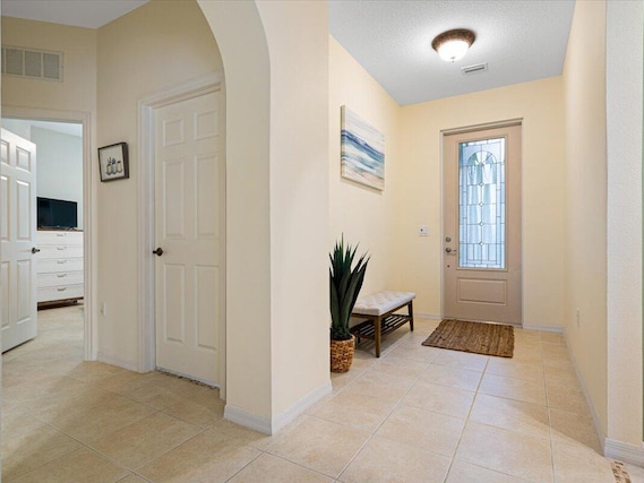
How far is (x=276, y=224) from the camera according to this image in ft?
5.81

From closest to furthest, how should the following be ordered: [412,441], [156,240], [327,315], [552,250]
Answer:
[412,441] < [327,315] < [156,240] < [552,250]

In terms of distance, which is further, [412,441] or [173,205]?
[173,205]

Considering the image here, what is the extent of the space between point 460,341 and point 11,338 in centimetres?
406

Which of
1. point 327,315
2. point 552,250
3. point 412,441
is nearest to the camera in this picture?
point 412,441

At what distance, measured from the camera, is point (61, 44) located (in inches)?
110

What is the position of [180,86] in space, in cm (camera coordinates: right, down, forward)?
(-96, -105, 237)

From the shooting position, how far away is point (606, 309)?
150 cm

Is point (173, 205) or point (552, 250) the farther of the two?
point (552, 250)

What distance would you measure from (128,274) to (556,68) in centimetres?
437

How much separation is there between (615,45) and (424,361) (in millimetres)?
2248

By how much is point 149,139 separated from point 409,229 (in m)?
3.06

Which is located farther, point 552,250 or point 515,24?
point 552,250

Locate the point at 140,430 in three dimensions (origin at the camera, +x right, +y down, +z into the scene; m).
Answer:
(-0.91, 0.96, 1.77)

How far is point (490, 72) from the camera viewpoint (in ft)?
11.5

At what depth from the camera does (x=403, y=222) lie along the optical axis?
175 inches

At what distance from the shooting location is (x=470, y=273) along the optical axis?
4.06 meters

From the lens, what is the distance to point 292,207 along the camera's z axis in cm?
189

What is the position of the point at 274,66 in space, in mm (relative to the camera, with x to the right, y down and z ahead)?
(-240, -891, 1755)

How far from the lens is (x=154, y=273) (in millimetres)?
2604

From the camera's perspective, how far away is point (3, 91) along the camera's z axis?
269 centimetres

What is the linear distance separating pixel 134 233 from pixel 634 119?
300 centimetres

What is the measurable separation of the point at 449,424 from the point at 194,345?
168 centimetres
